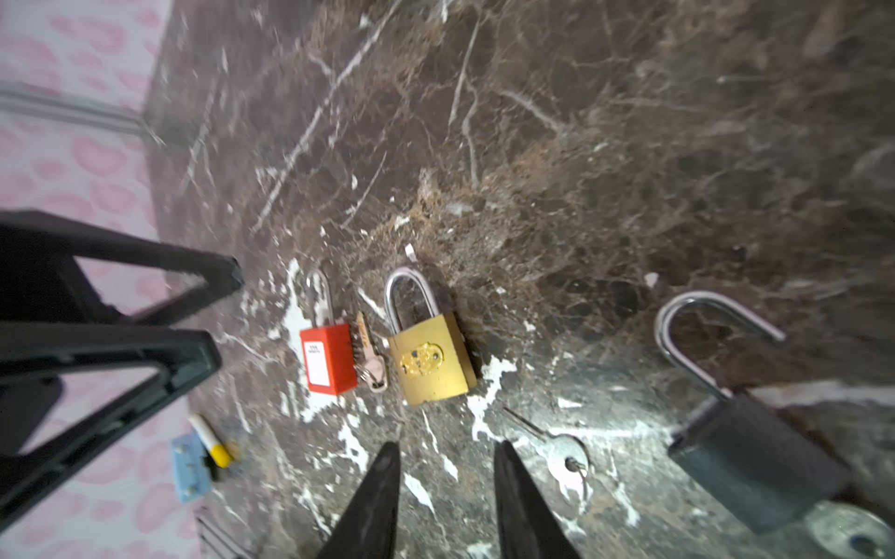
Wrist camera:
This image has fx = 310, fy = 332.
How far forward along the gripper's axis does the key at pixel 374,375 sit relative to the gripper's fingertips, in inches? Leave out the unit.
4.1
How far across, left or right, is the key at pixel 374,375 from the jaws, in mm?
47 left
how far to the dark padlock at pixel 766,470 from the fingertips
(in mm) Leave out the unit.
95
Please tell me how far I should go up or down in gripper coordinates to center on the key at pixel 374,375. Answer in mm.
65 down
